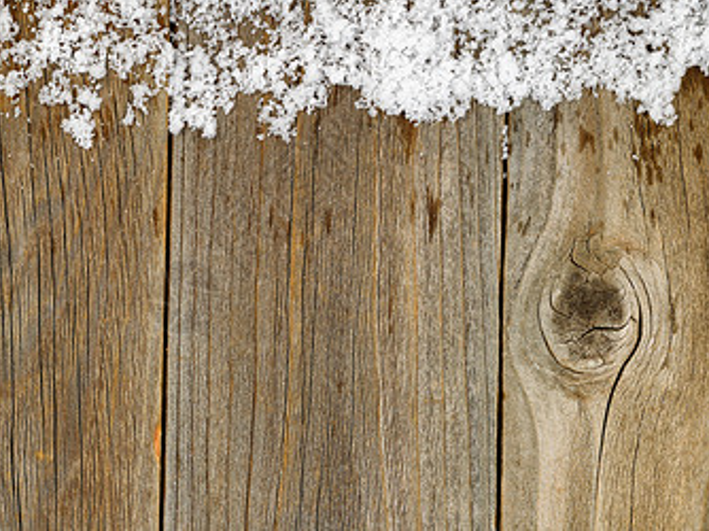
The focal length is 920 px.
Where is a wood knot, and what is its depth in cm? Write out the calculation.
Location: (591, 313)
Edges: (586, 372), (597, 251)
Size in the image = √((597 - 586)² + (372 - 251)²) = 121 px
Physical size ≈ 5.0 cm
Distance from the camera = focal length × physical size / size in the image = 920 × 5.0 / 121 = 38.0 cm
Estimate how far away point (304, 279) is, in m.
0.381
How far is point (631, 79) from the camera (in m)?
0.374
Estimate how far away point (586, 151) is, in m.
0.379
